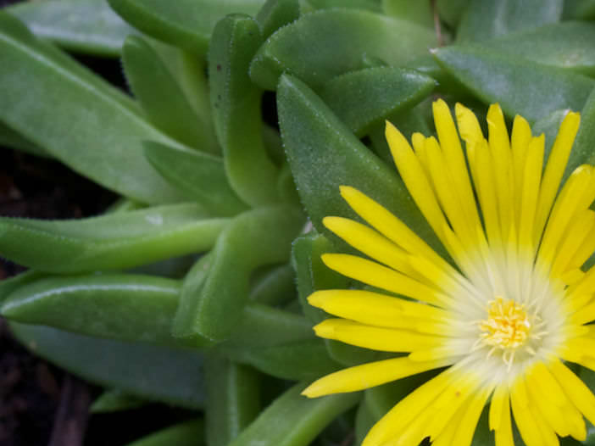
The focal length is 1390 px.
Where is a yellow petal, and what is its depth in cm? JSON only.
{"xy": [456, 160], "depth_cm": 14.6}
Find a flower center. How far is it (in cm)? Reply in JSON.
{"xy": [508, 328], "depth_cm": 15.6}
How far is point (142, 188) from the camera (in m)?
0.184
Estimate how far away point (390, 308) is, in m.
0.150
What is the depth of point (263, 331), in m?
0.173
